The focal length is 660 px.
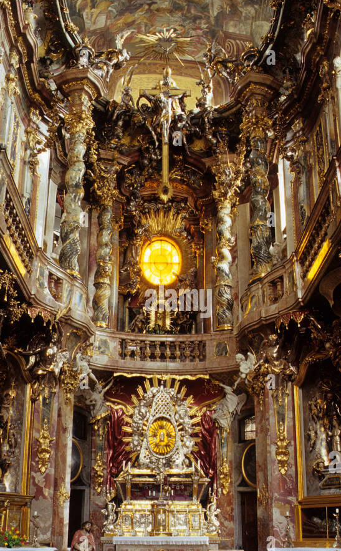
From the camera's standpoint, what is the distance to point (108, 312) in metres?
21.5

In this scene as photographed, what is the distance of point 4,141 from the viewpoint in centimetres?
1479

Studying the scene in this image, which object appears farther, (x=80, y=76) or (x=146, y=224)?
(x=146, y=224)

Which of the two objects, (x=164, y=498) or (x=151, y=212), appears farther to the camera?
(x=151, y=212)

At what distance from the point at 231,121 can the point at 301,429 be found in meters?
11.8

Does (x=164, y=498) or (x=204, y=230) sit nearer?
(x=164, y=498)

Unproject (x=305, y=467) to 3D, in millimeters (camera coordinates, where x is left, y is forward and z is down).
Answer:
(-3207, 15381, 4552)

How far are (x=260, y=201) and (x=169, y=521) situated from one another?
9.31 m

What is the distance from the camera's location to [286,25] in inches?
743

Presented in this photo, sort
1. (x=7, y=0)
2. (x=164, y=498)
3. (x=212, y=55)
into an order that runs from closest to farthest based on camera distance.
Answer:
(x=7, y=0) < (x=164, y=498) < (x=212, y=55)

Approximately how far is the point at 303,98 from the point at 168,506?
37.4 feet

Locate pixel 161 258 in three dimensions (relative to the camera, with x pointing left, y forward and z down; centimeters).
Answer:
(34, 2450, -59)

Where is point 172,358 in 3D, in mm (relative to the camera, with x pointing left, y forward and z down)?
(-59, 20947, 2646)

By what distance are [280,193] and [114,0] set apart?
865cm

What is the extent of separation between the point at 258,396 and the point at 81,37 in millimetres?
12713

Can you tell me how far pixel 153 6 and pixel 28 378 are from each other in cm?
1370

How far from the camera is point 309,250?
14427 mm

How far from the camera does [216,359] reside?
2037cm

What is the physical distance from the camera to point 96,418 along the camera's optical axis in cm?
2014

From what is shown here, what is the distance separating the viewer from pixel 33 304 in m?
15.3

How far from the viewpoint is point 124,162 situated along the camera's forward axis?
77.6ft

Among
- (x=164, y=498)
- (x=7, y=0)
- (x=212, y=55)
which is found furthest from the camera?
(x=212, y=55)

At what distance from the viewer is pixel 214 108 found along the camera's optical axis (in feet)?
76.6
